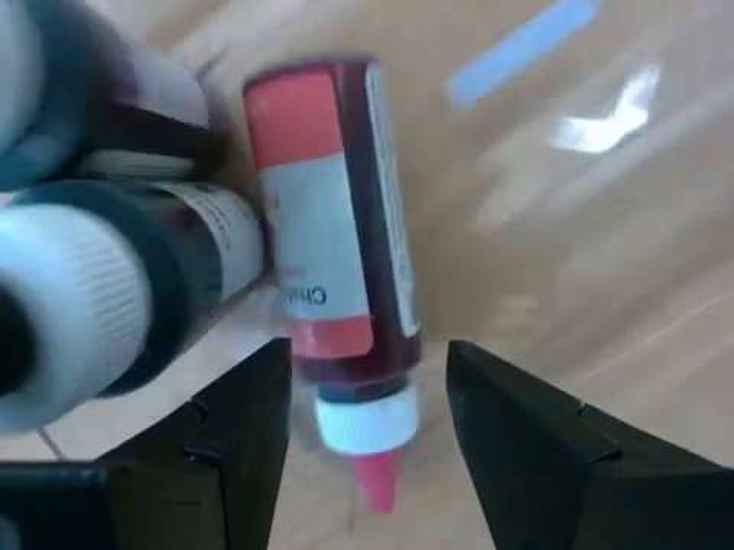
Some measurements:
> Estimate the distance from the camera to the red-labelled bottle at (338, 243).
Close to 10.8 centimetres.
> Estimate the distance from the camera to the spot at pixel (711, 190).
Close to 14.8 centimetres.
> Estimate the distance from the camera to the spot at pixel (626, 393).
Close to 15.6 centimetres.
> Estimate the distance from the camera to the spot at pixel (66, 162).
Close to 7.7 centimetres.
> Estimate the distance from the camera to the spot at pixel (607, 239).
Close to 14.9 centimetres.
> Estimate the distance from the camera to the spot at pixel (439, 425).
Close to 15.5 centimetres.
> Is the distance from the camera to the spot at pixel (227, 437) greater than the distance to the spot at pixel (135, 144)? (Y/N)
N.
